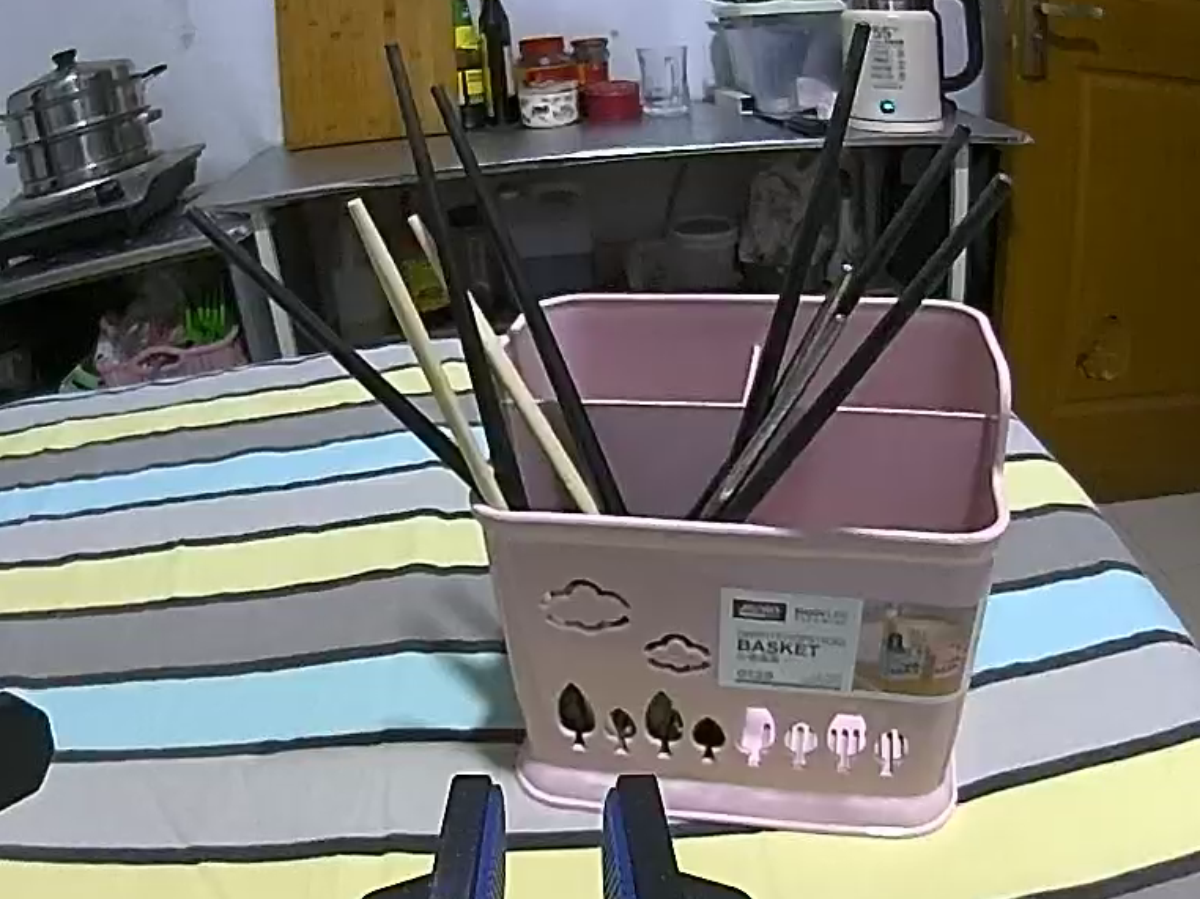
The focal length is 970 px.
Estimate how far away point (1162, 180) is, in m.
1.30
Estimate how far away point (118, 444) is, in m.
0.61
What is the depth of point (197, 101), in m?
1.54
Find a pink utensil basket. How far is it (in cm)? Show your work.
Pixel: (740, 641)
Endpoints: (489, 555), (992, 570)
Apparent span = sqrt((992 - 489)**2 + (570 - 555)**2) = 503 px
Physical span ~ 13.7 cm
Depth = focal length * physical span / apparent span = 970 * 13.7 / 503 = 26.4 cm
